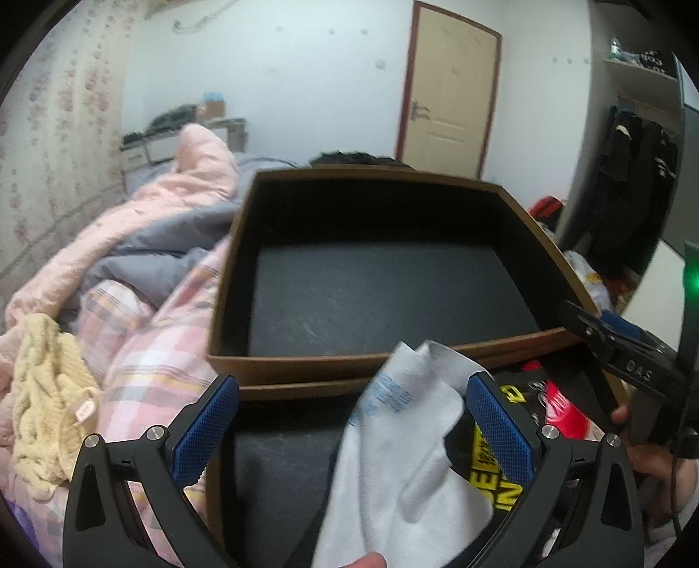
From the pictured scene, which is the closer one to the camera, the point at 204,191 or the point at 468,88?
the point at 204,191

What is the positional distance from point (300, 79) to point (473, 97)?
1.474m

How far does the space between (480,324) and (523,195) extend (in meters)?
2.074

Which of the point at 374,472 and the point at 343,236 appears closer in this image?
the point at 374,472

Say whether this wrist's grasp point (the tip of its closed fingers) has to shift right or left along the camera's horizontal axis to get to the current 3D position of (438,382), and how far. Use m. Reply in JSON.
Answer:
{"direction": "right", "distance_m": 0.043}

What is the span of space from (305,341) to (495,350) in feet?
0.487

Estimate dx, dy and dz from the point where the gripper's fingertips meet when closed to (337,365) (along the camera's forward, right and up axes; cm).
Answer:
(1.2, -0.8, -0.3)

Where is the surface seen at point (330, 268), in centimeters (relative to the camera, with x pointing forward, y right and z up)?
(28.7, -2.3, 2.9)

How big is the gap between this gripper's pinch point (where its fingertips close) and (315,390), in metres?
0.036

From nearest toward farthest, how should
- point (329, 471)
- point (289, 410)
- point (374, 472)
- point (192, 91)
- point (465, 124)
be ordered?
point (374, 472), point (329, 471), point (289, 410), point (192, 91), point (465, 124)

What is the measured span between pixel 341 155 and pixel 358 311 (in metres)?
0.997

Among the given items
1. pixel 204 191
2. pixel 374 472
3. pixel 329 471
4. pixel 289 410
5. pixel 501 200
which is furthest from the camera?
pixel 204 191

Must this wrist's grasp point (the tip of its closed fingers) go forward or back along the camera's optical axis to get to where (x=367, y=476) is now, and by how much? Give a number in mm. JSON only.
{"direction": "back", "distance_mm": 29}

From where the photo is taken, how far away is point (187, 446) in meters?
0.061

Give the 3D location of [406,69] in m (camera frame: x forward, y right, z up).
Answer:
(1.533, 0.423, 1.786)

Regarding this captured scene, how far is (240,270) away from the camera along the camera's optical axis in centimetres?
21.2

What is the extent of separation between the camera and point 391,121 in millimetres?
1815

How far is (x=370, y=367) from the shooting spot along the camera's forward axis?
5.80 inches

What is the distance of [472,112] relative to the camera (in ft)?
5.906

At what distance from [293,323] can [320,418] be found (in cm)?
9.7

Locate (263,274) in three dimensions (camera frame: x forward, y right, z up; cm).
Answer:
(27.0, -9.3, 2.2)

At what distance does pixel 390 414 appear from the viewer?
11.8 cm

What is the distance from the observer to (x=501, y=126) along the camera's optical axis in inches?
69.64

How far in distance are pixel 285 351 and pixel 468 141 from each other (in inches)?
99.39

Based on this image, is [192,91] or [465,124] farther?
[465,124]

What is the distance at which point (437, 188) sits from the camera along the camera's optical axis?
0.300 meters

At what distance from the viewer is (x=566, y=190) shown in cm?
126.9
